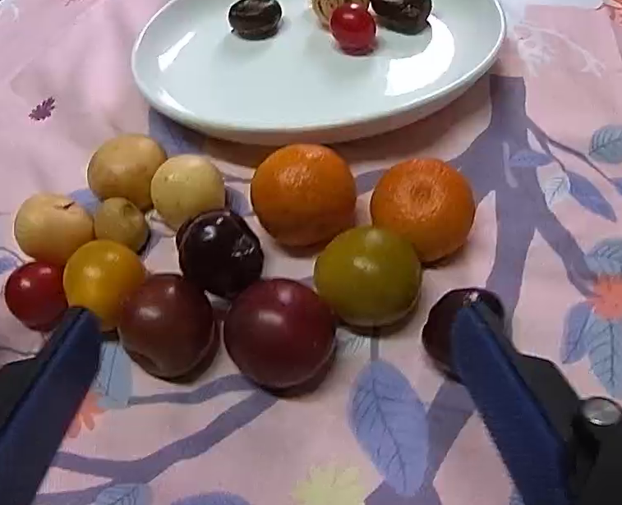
Input: Which has more distance from the camera: pixel [527, 96] or pixel [578, 21]?
Output: pixel [578, 21]
Input: Estimate depth: pixel [268, 443].
Output: 17.5 cm
Input: Tell me the distance from the viewpoint to pixel [78, 197].
Output: 27.0 cm
Input: what is distance of pixel [527, 336] to the camera
Output: 18.8 cm
